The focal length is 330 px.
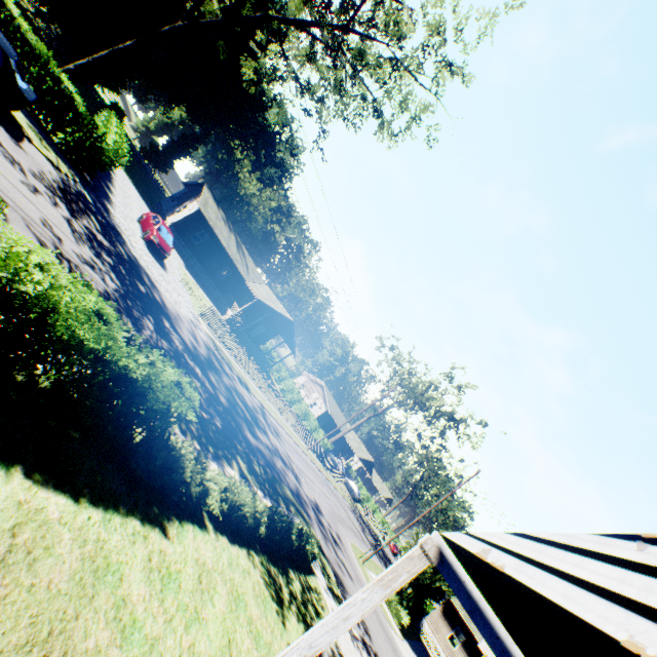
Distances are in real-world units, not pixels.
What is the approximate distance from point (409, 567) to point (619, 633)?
4000 mm

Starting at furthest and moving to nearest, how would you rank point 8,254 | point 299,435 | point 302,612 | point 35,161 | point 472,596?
point 299,435
point 35,161
point 302,612
point 472,596
point 8,254

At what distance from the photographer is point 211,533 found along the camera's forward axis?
824 centimetres

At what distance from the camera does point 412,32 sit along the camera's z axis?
1695 cm

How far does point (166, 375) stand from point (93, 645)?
4.22 metres

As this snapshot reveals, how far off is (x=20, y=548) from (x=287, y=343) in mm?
39206

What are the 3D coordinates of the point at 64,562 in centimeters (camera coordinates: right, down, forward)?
(-356, 314, 442)

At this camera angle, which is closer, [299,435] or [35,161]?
[35,161]

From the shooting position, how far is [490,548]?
9.15ft

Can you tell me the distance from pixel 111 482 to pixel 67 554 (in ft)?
5.40

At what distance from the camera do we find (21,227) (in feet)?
27.9

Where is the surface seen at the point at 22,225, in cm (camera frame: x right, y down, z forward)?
(-804, -271, 862)

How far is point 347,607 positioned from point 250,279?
40081mm

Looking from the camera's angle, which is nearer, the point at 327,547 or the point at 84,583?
the point at 84,583

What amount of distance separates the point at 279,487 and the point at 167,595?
11.0 meters

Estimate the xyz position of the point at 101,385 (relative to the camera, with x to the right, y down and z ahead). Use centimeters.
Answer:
(-395, 99, 571)

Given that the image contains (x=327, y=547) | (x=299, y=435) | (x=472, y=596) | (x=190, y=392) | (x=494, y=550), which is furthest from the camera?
(x=299, y=435)

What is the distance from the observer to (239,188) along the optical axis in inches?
2665

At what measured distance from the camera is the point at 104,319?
582cm

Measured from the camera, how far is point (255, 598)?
326 inches

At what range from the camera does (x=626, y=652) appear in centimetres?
113

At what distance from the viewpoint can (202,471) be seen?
26.1 ft
